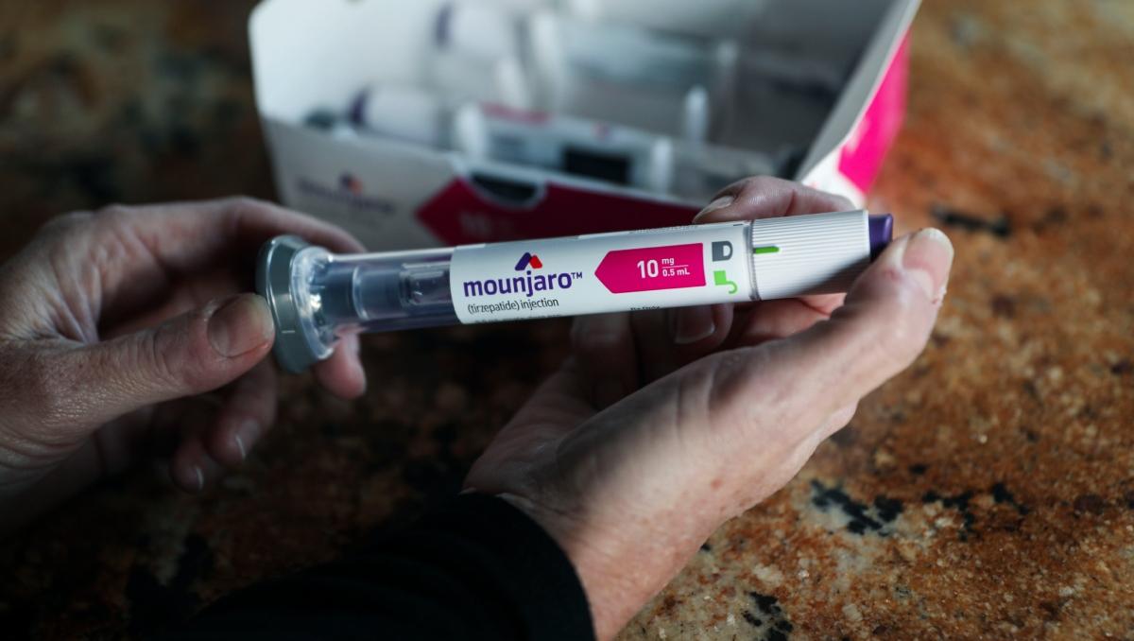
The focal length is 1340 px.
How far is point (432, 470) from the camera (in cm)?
36.1
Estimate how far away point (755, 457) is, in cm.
28.5
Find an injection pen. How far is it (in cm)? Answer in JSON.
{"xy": [556, 278], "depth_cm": 30.7}
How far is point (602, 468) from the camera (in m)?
0.289
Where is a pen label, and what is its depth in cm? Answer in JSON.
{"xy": [601, 272], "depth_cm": 30.3}
